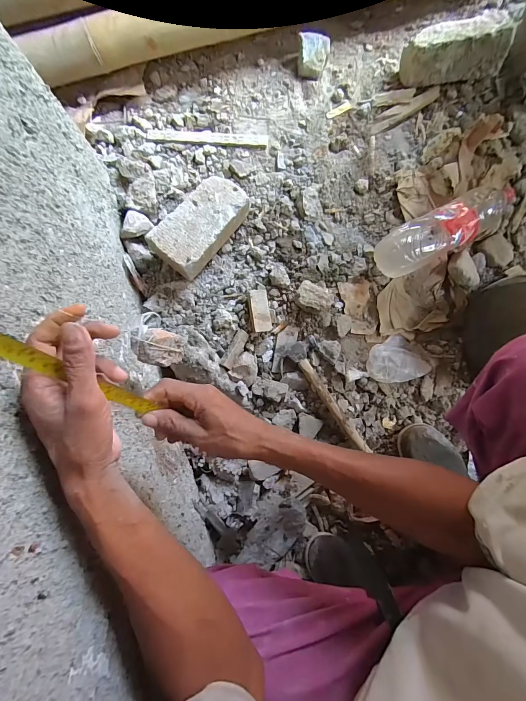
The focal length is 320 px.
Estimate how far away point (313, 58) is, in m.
0.725
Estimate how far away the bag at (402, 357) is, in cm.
66.8
